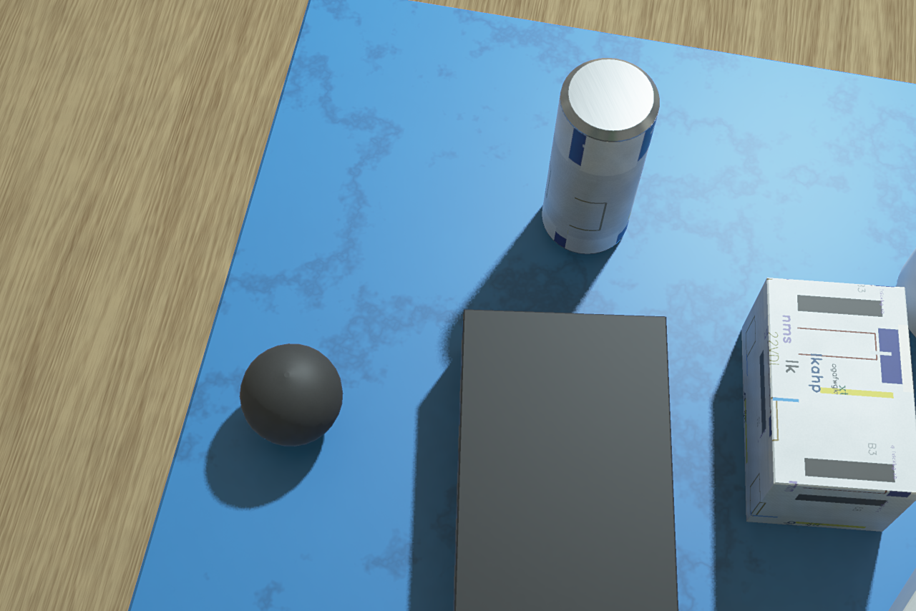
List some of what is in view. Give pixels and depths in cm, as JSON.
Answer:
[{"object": "box", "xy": [828, 406], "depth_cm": 71.2}, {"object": "ball", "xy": [291, 394], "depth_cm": 72.2}]

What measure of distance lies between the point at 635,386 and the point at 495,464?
0.288 ft

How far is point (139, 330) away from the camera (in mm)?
1716

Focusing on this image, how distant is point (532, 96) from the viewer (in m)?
0.87

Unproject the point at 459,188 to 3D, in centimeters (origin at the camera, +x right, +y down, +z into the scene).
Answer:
(0.1, -7.3, 84.3)

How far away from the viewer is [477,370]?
0.73 m

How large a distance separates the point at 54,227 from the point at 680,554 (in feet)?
4.09

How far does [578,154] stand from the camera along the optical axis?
72.8 cm

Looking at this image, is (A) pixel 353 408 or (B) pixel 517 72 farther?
(B) pixel 517 72

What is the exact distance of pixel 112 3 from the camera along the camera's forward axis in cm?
193.9

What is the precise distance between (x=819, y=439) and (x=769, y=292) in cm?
8.7

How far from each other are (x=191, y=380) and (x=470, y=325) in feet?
3.31

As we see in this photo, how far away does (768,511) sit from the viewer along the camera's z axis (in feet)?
2.41

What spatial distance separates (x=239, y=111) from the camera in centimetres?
186.3

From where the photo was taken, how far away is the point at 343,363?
0.79m

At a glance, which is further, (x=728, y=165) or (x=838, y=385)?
(x=728, y=165)

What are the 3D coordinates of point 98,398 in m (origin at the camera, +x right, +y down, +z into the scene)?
(-0.445, 0.115, 1.676)

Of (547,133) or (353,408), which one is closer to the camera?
(353,408)
